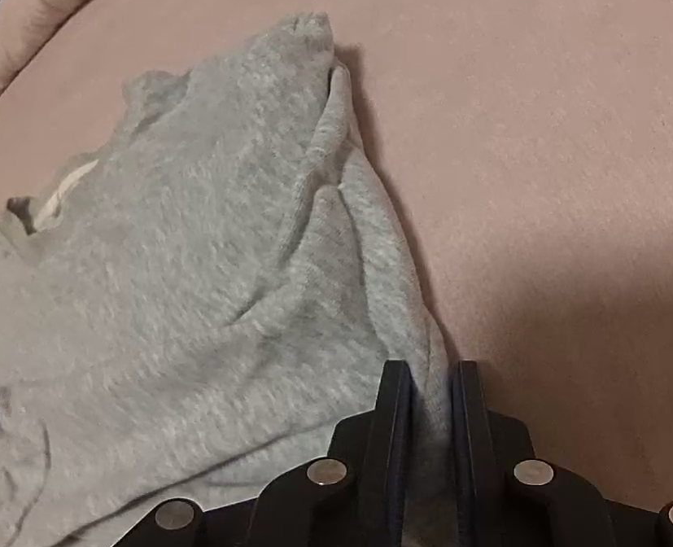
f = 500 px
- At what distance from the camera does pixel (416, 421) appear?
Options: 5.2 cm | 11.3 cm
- 11.3 cm
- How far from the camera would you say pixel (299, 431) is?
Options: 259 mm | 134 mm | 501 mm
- 134 mm
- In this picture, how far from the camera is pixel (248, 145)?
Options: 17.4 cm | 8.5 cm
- 17.4 cm
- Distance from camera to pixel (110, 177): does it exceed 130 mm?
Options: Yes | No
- Yes
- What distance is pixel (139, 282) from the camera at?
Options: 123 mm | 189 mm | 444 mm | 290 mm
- 189 mm
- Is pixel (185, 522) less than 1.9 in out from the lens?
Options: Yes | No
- No
